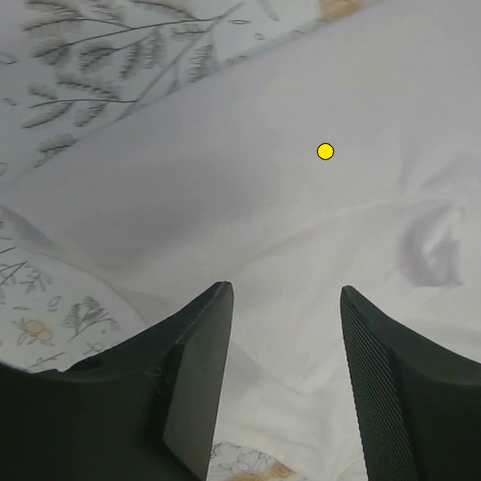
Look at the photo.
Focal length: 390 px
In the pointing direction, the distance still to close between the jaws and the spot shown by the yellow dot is 8.9 centimetres.
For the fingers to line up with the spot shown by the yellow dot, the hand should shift 2.1 centimetres to the right.
